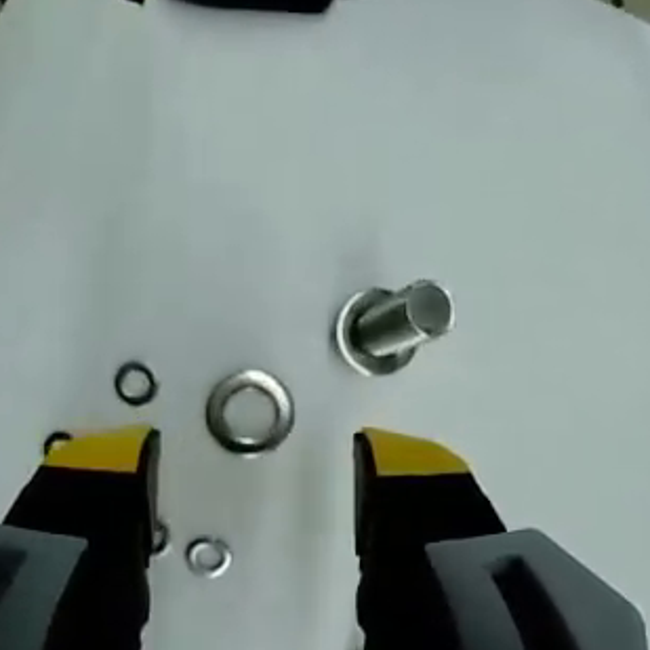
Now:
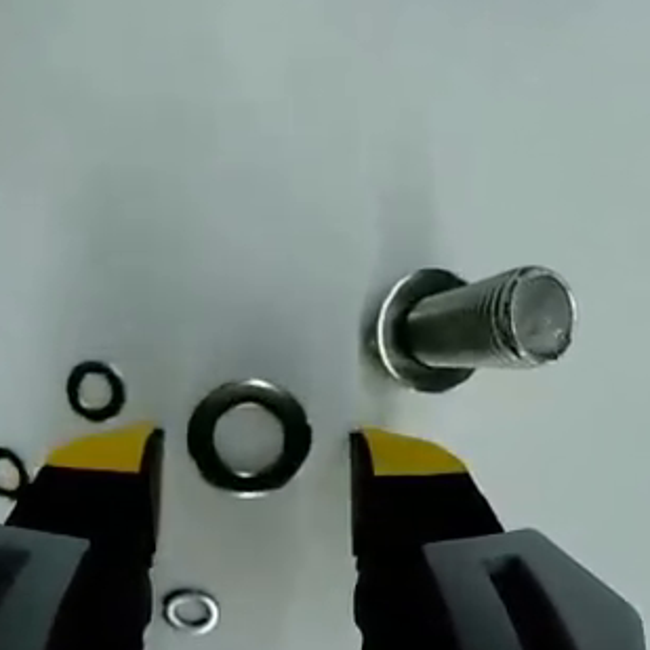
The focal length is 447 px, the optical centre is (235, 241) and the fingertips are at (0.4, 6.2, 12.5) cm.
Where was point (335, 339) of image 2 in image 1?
[306, 340]
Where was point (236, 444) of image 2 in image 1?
[241, 418]
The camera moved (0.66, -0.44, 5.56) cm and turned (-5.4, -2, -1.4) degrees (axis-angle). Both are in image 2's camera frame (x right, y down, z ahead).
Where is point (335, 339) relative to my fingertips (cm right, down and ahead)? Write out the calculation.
In image 1: (306, 340)
Lens distortion: small
With the camera's turn undone = (306, 340) rotated by (5.4, 2, 1.4) degrees = (319, 299)
Disparity in y = 299 - 339 = -40 px
Pixels from centre = 299 - 241 = 58 px
Depth = (focal length × move down - pixels from centre × move ahead) / disparity = (447 × (-0.44) - 58 × 5.56) / (-40) = (-196.68 - 322.48) / (-40) = -519.16 / (-40) = 13.0 cm
Right of the camera ≈ 3.0 cm
Down from the camera ≈ 3.0 cm
Offset = (right, down, depth) - fingertips = (3.0, 3.0, 13.0) - (0.4, 6.2, 12.5) = (2.6, -3.2, 0.5) cm
Would closing now pinch that exact spot? no
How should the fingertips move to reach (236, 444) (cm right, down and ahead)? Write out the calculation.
In image 1: (241, 418)
Lens distortion: significant, but it mostly cancels in the depth
With the camera's turn undone = (241, 418) rotated by (5.4, 2, 1.4) degrees = (252, 371)
Disparity in y = 371 - 444 = -73 px
Pixels from centre = 371 - 241 = 130 px
Depth = (focal length × move down - pixels from centre × move ahead) / disparity = (447 × (-0.44) - 130 × 5.56) / (-73) = (-196.68 - 722.8) / (-73) = -919.48 / (-73) = 12.6 cm
Right of the camera ≈ 0.0 cm
Down from the camera ≈ 6.2 cm
Offset = (right, down, depth) - fingertips = (0.0, 6.2, 12.6) - (0.4, 6.2, 12.5) = (-0.4, 0.0, 0.1) cm
Would closing now pinch that exact spot? yes
